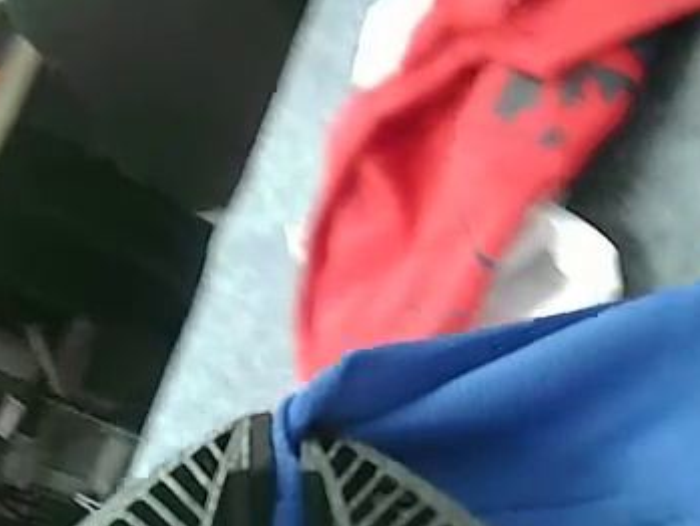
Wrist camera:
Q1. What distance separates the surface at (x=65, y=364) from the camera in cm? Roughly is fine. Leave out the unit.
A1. 206

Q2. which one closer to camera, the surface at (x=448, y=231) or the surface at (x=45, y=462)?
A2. surface at (x=448, y=231)

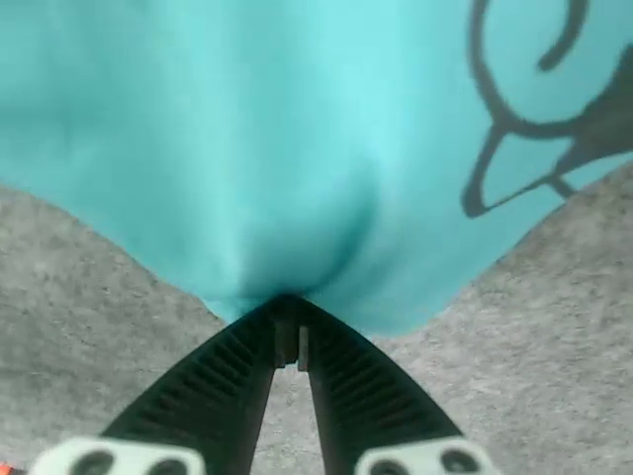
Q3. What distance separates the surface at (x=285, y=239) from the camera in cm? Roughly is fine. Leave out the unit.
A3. 12

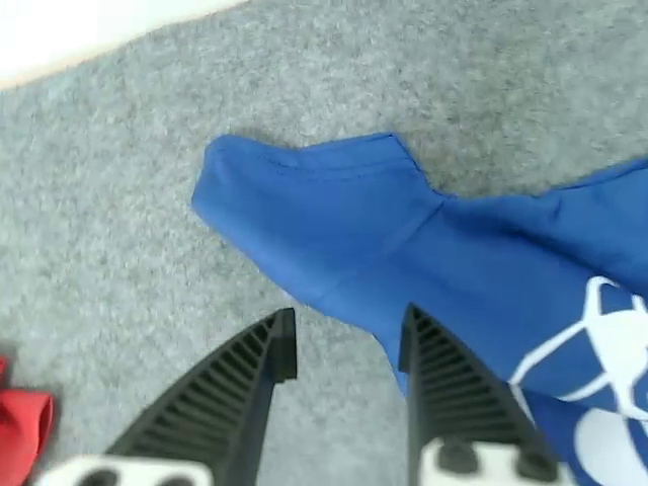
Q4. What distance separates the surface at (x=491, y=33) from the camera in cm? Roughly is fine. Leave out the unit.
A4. 23

